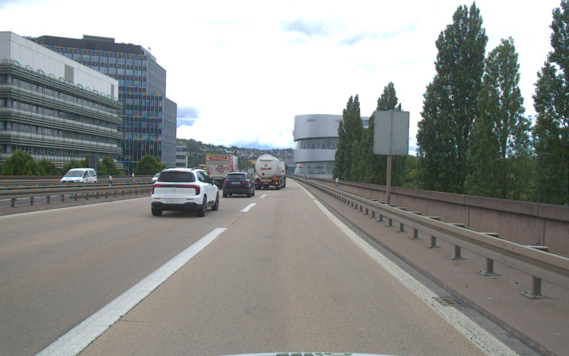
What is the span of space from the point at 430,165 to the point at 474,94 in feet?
23.9

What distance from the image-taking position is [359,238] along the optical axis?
11802mm

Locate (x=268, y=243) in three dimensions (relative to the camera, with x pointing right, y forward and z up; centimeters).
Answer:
(-46, 1080, -146)

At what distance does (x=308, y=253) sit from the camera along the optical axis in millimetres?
9467

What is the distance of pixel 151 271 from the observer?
7.39m

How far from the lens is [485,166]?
113 ft

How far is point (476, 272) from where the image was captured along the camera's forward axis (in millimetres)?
7430

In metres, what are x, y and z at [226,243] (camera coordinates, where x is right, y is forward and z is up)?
(-1.39, 10.64, -1.44)

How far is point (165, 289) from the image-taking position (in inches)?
246

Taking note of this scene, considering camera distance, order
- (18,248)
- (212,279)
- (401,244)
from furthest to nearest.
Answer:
(401,244) > (18,248) > (212,279)

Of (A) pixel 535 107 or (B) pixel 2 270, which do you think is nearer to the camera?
(B) pixel 2 270

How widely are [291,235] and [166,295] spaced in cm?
643

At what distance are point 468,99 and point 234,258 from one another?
130 feet

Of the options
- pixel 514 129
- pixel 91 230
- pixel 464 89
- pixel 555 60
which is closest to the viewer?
pixel 91 230

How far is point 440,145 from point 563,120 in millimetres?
18039

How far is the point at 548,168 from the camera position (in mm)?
24761

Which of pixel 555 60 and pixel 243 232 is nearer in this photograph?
pixel 243 232

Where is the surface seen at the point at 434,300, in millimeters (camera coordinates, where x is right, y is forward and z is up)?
(1843, 6048, -1512)

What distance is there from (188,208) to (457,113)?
3471cm

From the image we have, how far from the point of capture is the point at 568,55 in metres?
24.8

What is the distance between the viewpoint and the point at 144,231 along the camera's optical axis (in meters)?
12.6

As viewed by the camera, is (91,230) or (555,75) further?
(555,75)

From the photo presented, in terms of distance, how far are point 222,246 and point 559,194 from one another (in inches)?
862
